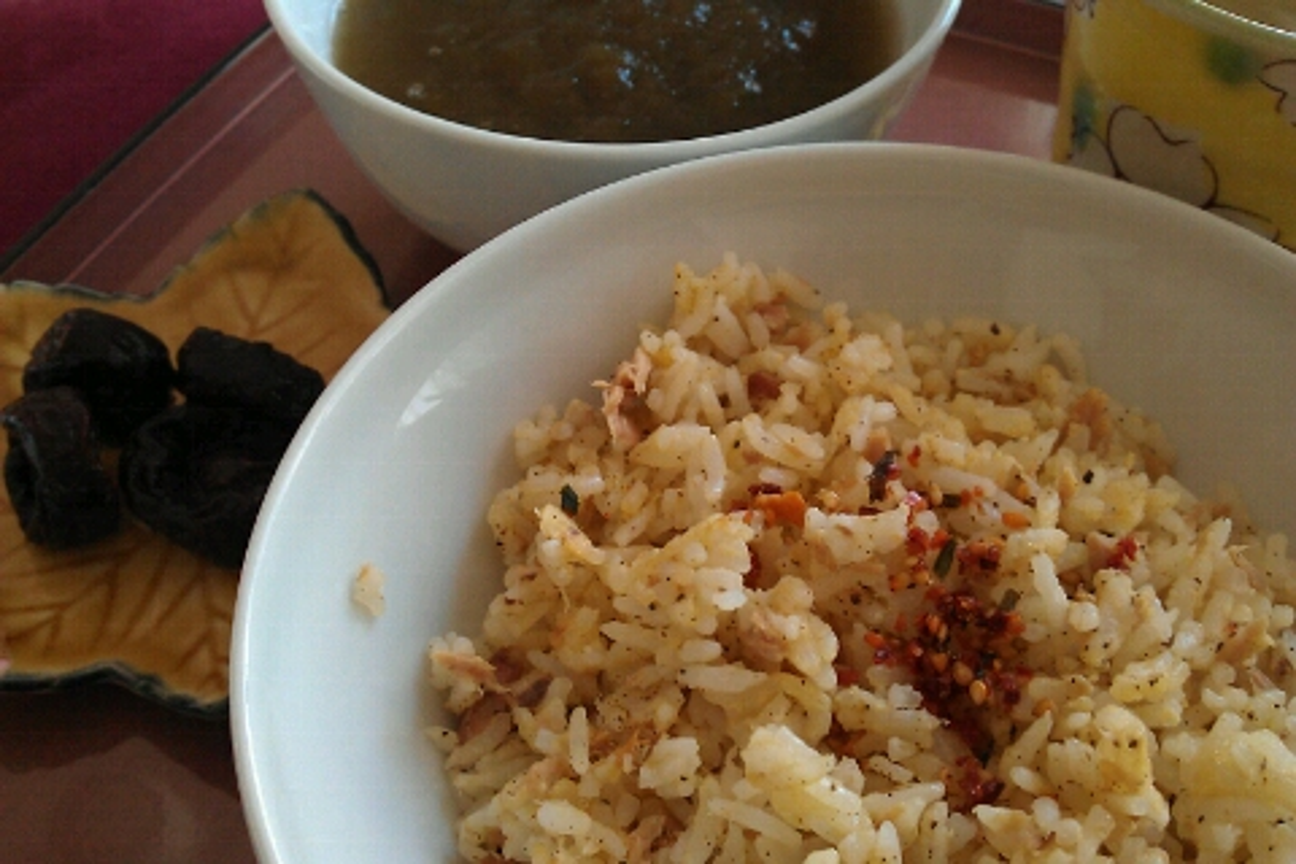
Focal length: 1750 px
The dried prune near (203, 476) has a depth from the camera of 33.4 cm.
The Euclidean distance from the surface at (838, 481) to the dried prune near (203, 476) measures 12.4 cm.
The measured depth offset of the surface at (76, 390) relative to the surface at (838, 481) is 4.7 cm.
